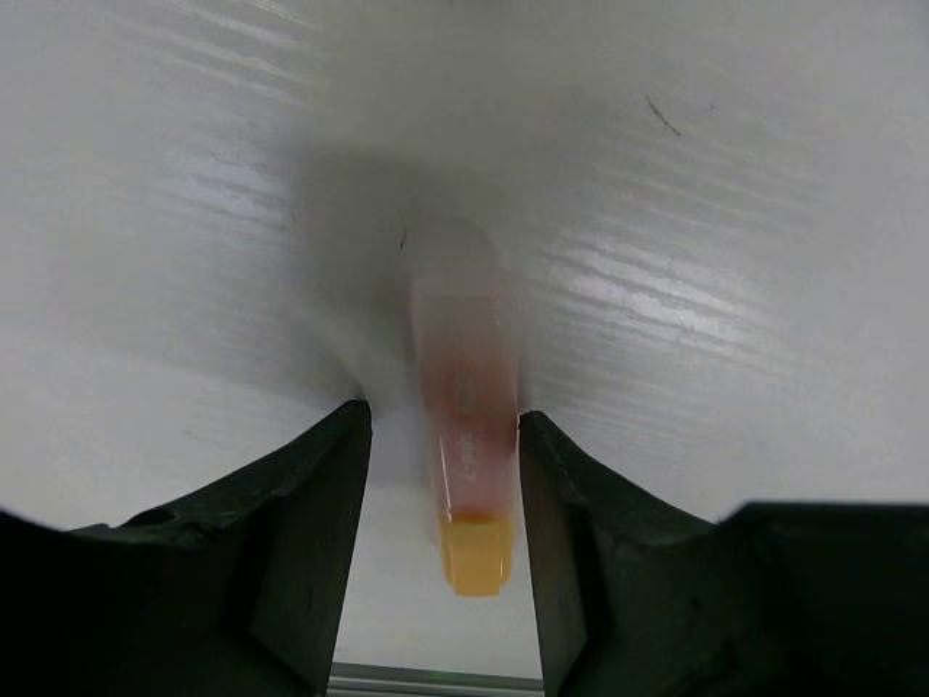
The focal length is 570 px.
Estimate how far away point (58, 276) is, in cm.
12.2
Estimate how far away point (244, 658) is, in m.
0.07
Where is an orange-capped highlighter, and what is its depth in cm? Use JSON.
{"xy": [462, 298], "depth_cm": 13.2}
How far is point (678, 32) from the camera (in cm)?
9.9
